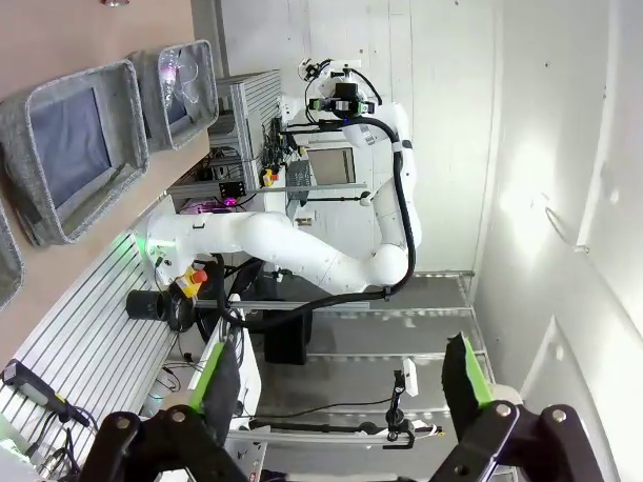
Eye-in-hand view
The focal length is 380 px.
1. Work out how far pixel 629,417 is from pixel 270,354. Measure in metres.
2.401 metres
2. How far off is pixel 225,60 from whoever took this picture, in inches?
130.3 inches
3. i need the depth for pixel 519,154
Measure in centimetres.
271.2 centimetres
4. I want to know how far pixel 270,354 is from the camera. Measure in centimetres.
276.5 centimetres
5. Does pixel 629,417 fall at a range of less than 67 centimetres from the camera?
no
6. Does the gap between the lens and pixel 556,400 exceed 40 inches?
yes
